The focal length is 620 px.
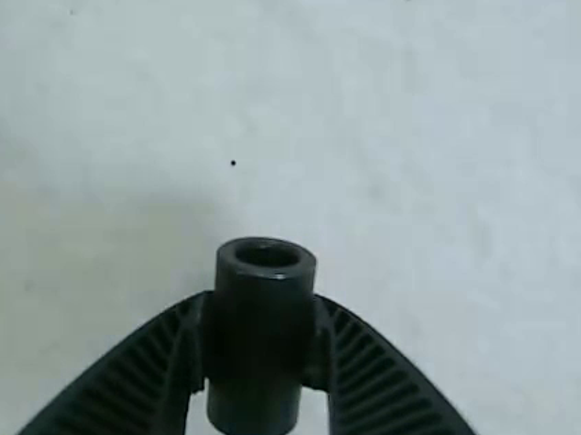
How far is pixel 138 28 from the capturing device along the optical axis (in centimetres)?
13.1

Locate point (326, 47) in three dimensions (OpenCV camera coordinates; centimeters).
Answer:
(0.8, -3.6, 13.3)

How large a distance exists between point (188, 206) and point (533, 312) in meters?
0.085

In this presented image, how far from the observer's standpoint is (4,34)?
131mm

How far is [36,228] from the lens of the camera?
14.2 cm

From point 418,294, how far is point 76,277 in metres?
0.081

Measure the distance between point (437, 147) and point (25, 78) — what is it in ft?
0.300

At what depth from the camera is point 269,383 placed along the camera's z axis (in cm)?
12.1

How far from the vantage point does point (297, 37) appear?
13.3 cm

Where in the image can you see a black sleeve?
(261, 369)

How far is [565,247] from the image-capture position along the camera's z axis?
145mm

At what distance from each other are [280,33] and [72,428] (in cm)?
8.7

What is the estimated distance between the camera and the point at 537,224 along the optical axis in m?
0.144

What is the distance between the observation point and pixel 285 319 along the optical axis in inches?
4.59

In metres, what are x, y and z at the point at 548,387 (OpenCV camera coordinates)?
(0.063, 0.042, 0.154)
